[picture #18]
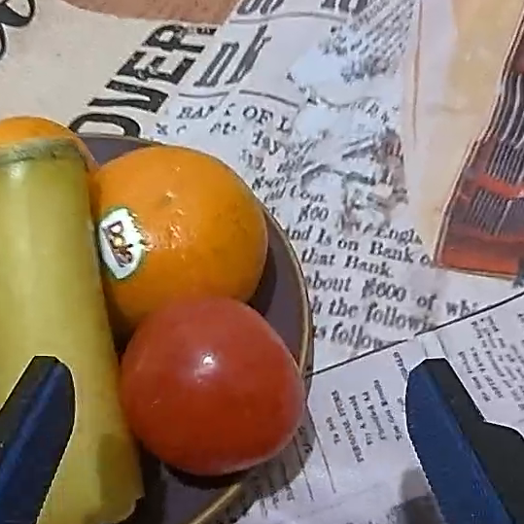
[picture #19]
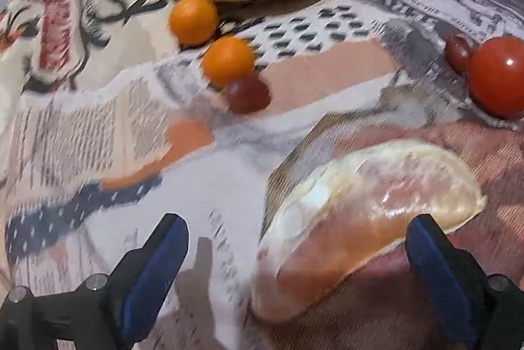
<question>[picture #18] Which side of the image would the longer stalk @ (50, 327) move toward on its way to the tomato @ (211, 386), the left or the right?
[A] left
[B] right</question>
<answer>[B]</answer>
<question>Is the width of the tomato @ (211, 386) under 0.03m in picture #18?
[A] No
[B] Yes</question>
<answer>[A]</answer>
